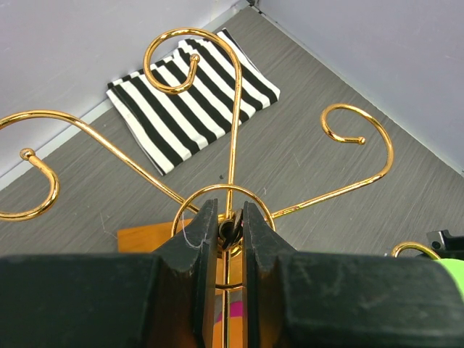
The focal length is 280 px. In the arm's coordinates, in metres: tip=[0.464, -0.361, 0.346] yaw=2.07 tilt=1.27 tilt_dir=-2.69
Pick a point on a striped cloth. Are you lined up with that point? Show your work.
Striped cloth: at (171, 126)
Going straight down, the gripper lands at: (197, 262)
Offset right in the picture ≈ -0.060 m
Offset up in the picture ≈ 0.232 m
Picture right, in the arm's axes = (cos(yaw), sin(yaw)) = (cos(2.07), sin(2.07)) = (-0.479, 0.878)
Picture up, in the arm's axes = (-sin(yaw), cos(yaw)) = (-0.878, -0.479)
Move = offset right × picture right + offset up × picture up = -0.060 × (-0.479, 0.878) + 0.232 × (-0.878, -0.479) = (-0.175, -0.164) m
New position = tip + move = (0.464, -0.361) + (-0.175, -0.164) = (0.289, -0.525) m
Length of the move = √((-0.175)² + (-0.164)²) = 0.240 m
Lined up (within 0.02 m)? 0.240 ≥ 0.02, so no
